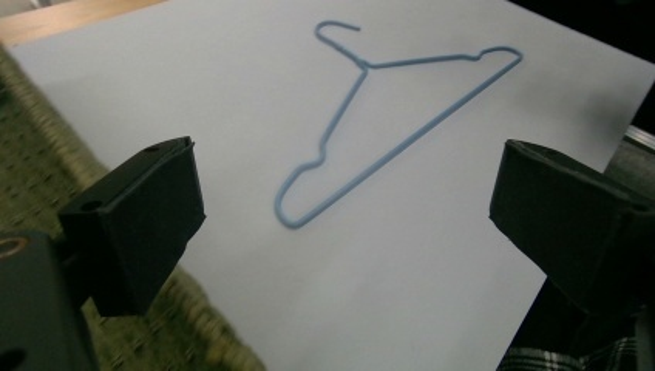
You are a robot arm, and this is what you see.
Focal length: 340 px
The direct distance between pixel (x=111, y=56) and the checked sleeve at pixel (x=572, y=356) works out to 50.4 centimeters.
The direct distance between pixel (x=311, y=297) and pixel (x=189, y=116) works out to 19.5 centimeters.
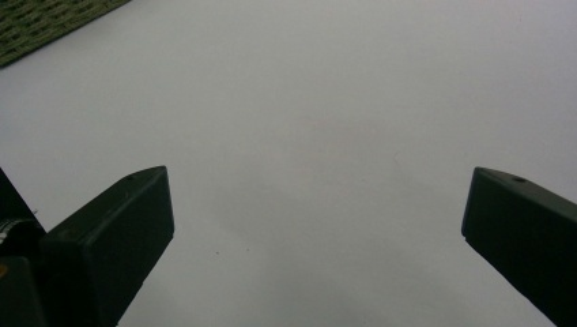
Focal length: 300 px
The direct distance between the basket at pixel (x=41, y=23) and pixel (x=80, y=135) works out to 17.3 centimeters.
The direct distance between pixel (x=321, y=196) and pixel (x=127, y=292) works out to 14.9 centimeters.
